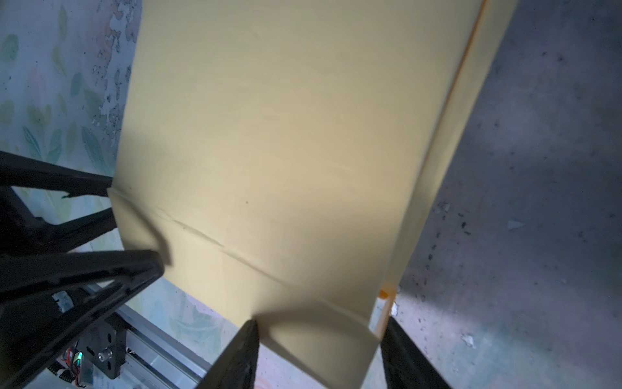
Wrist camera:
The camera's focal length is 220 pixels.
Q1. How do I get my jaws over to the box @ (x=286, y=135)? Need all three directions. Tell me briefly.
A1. About 0.9 centimeters to the left, 7.3 centimeters up and 1.7 centimeters forward.

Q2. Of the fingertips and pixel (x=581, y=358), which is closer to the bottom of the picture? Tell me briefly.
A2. Pixel (x=581, y=358) is nearer the bottom of the picture than the fingertips.

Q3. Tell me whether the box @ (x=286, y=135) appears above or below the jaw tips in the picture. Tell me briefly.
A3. The box @ (x=286, y=135) appears above the jaw tips in the picture.

